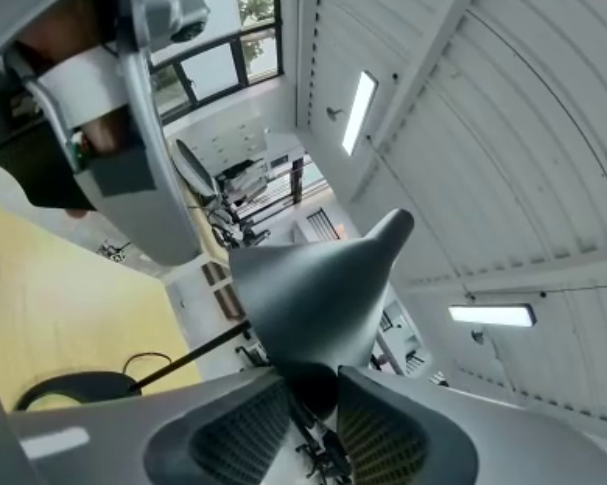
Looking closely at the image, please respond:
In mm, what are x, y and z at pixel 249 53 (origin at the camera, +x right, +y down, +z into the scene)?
(-2334, -8092, 8439)

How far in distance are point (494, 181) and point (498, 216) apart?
3.346 feet

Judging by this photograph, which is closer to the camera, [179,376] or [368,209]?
[179,376]

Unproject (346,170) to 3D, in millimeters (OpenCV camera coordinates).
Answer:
(2243, -3836, 12035)

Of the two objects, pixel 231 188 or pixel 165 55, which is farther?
pixel 231 188

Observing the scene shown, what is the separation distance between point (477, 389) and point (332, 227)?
11.787 meters

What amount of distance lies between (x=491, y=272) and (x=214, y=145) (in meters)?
12.015

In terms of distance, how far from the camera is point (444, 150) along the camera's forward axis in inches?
236.69

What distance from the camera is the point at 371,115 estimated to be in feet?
26.769

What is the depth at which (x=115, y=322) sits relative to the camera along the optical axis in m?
1.133

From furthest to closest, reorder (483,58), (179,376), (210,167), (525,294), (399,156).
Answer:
(210,167)
(399,156)
(525,294)
(483,58)
(179,376)

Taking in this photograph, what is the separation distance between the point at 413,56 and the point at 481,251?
19.643 ft

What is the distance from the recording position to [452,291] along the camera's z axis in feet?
27.336

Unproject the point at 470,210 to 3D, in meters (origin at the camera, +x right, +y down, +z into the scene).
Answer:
(5.021, -0.989, 6.140)

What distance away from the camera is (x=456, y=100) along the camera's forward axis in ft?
15.674

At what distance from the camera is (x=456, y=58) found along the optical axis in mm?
4089

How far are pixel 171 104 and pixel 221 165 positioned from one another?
373.6 centimetres

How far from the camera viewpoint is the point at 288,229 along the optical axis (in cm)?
1410.1

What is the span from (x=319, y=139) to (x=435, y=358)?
537.56 inches

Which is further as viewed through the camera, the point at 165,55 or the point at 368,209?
the point at 368,209

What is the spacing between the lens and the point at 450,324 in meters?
9.640

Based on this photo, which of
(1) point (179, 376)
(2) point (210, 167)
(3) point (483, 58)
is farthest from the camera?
(2) point (210, 167)

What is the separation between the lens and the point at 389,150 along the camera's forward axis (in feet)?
27.339
